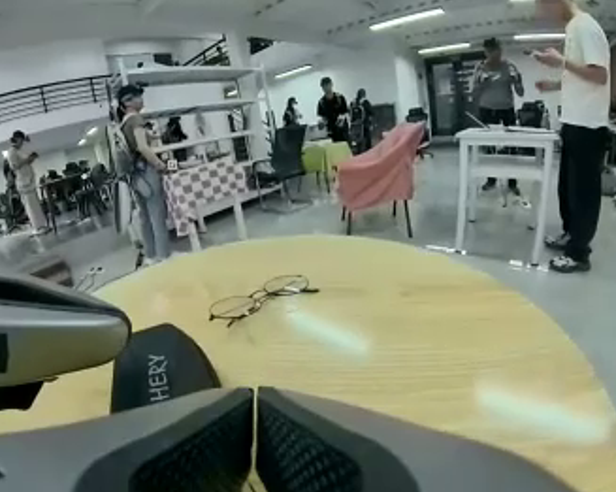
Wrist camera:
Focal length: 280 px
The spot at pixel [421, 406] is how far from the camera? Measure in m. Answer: 0.18 m
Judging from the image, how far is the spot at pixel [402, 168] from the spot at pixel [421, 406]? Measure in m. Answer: 2.14 m
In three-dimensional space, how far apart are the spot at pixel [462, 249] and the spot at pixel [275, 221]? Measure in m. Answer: 1.85 m
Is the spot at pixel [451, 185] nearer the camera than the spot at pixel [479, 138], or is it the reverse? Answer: the spot at pixel [479, 138]
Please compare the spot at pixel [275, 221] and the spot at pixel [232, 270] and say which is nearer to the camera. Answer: the spot at pixel [232, 270]
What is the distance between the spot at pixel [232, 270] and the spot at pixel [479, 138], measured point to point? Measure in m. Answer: 1.77 m
